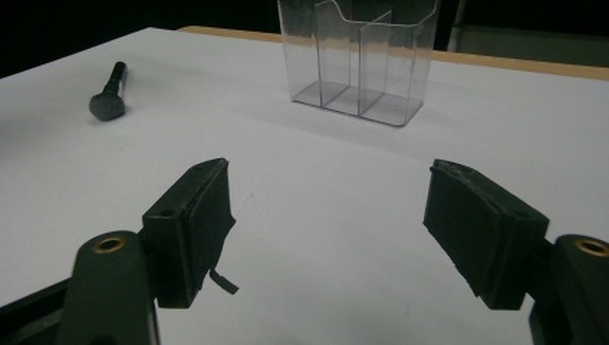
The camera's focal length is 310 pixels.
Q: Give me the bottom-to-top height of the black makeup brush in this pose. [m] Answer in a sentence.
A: The black makeup brush stands 0.022 meters high.
